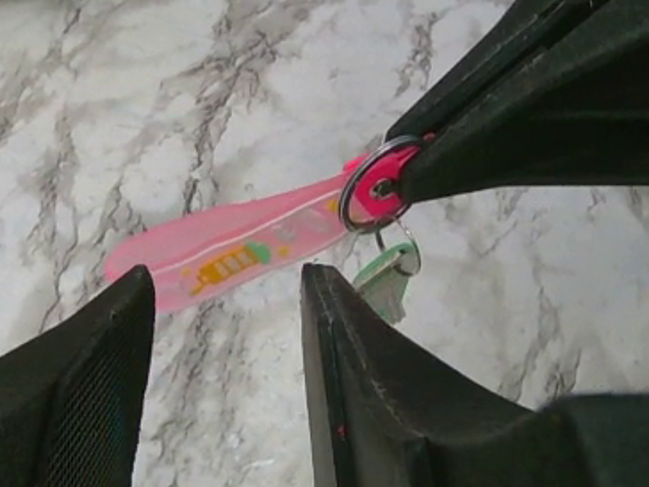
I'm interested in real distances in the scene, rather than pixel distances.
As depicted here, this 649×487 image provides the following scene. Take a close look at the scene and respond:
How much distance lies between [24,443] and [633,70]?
159mm

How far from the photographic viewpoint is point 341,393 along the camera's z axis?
9.2cm

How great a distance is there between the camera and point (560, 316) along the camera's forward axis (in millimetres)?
423

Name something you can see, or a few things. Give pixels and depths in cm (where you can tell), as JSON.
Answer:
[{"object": "pink key", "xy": [220, 254], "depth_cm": 18.1}, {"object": "green key", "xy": [389, 275], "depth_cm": 19.6}, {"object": "keyring", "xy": [373, 188]}]

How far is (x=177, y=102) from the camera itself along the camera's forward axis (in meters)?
0.493

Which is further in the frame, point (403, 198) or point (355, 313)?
point (403, 198)

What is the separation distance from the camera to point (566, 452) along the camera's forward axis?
0.115 ft

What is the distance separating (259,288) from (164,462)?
0.368ft

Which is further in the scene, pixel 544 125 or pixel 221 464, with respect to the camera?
pixel 221 464

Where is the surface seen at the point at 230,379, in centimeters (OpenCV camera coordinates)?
(-5.2, 7.4, 38.6)

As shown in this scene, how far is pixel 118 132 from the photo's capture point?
18.65 inches

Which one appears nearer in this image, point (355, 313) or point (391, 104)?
point (355, 313)

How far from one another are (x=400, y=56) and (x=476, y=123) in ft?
1.259

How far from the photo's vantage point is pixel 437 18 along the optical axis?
56.0 centimetres

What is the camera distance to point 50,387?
0.081m

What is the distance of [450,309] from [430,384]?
0.341 m

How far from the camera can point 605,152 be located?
0.628ft

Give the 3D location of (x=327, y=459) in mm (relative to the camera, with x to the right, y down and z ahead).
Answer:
(0, 32, 106)
